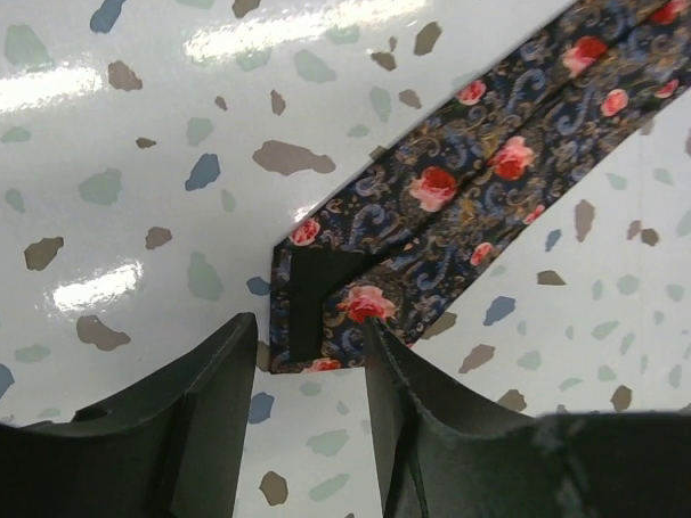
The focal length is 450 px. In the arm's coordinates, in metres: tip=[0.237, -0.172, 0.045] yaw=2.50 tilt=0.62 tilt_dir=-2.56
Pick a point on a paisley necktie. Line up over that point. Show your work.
Paisley necktie: pixel (411, 232)
Where the gripper would land: (293, 290)
Offset right in the picture ≈ 0.049 m
Offset up in the picture ≈ 0.022 m
Picture right, in the arm's axes = (cos(yaw), sin(yaw)) = (cos(2.50), sin(2.50)) = (-0.801, 0.598)
Picture up, in the arm's axes = (-sin(yaw), cos(yaw)) = (-0.598, -0.801)
Move = offset right * picture right + offset up * picture up = 0.049 * (-0.801, 0.598) + 0.022 * (-0.598, -0.801) = (-0.052, 0.012) m
Target = tip + move = (0.237, -0.172) + (-0.052, 0.012) = (0.185, -0.160) m
Length of the move = sqrt((-0.052)^2 + 0.012^2) = 0.053 m
Lined up already (within 0.02 m)? 0.053 >= 0.02, so no
